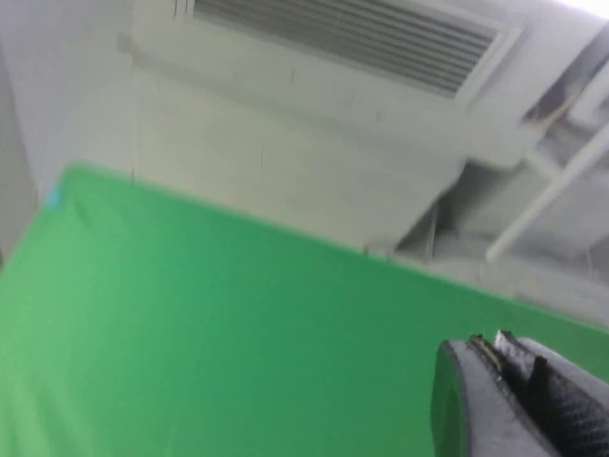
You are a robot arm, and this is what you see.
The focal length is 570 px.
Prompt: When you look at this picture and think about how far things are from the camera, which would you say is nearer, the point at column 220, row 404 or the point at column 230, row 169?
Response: The point at column 220, row 404

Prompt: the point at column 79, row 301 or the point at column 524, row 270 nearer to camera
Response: The point at column 79, row 301

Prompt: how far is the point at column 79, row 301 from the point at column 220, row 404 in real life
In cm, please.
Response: 20.0 centimeters

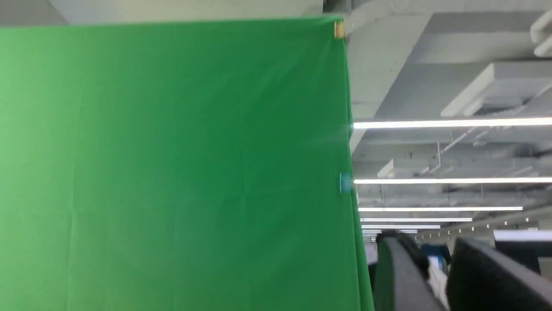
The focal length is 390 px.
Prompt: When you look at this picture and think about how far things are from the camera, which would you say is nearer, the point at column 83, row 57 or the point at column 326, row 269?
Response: The point at column 326, row 269

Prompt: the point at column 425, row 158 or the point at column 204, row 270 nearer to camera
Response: The point at column 204, row 270

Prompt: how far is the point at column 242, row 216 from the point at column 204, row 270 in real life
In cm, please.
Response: 11.4 centimeters

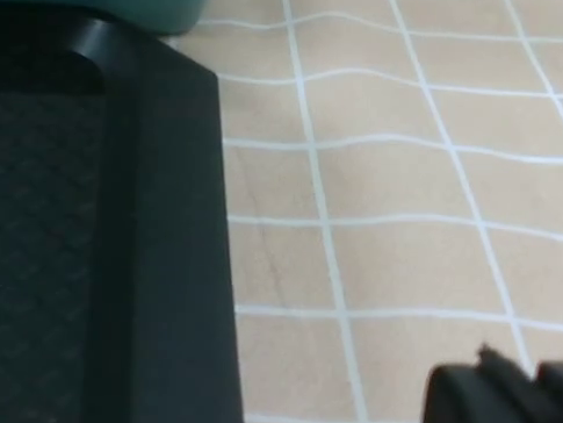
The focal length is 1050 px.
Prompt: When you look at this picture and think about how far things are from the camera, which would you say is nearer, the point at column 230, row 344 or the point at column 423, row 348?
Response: The point at column 230, row 344

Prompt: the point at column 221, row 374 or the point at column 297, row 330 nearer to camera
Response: The point at column 221, row 374

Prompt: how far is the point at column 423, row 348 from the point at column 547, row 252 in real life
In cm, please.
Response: 6.2 centimeters

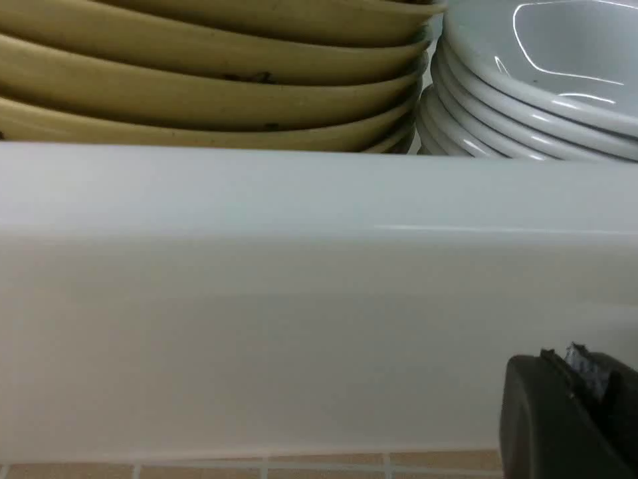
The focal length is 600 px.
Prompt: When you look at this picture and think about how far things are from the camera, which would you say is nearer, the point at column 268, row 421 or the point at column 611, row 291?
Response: The point at column 611, row 291

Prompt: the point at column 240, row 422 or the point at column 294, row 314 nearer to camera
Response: The point at column 294, row 314

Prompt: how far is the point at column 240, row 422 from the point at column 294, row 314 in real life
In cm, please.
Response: 5.2 centimeters

